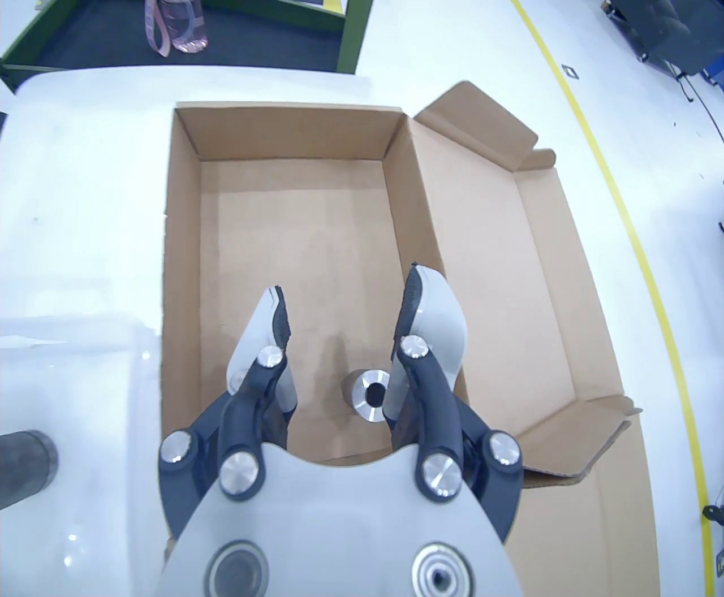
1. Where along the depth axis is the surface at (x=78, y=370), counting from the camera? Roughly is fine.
Close to 22 cm.
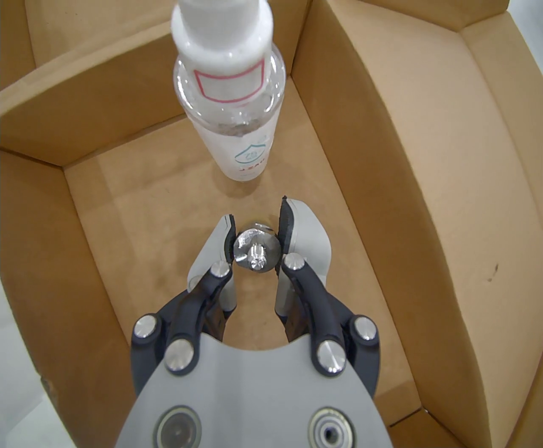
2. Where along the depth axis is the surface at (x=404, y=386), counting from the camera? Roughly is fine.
Close to 16 cm.
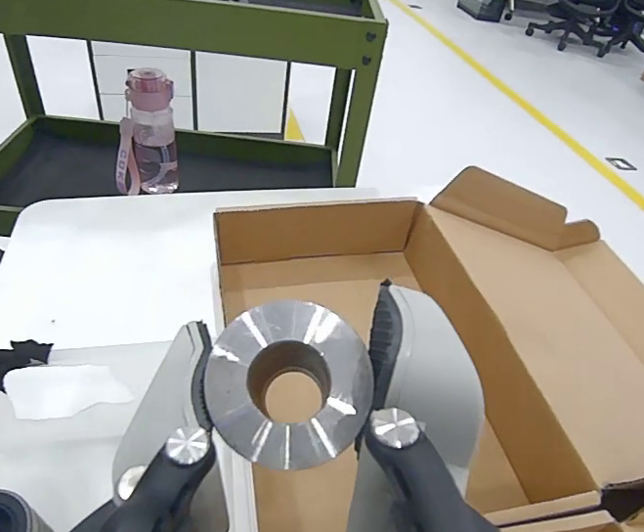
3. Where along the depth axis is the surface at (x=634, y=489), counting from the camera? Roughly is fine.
Close to 26 cm.
